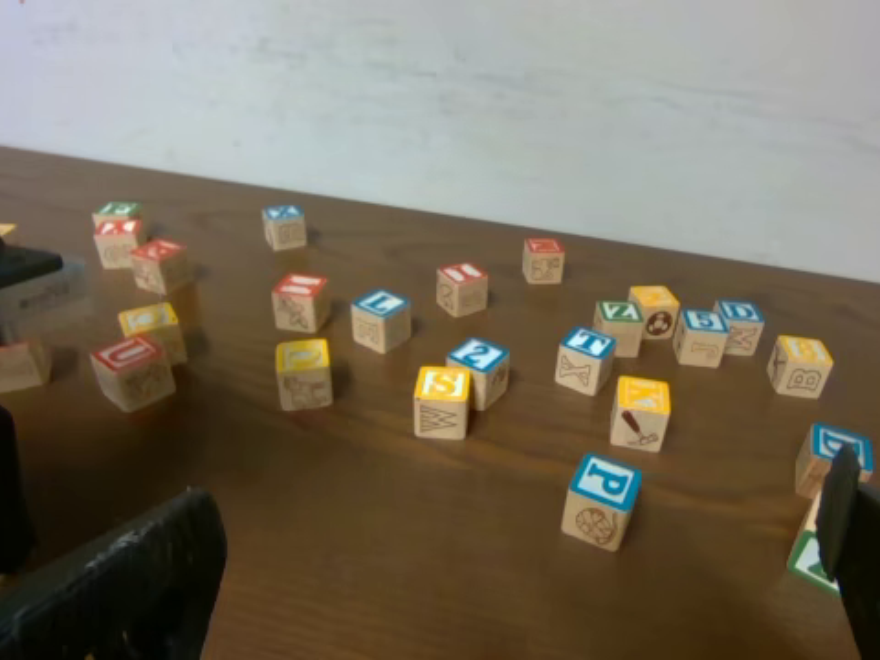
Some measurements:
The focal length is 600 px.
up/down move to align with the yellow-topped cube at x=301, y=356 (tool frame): 9.1 cm down
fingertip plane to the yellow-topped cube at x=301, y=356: 24.2 cm
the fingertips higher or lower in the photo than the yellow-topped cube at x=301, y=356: lower
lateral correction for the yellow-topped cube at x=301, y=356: left
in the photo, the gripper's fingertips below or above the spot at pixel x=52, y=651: above
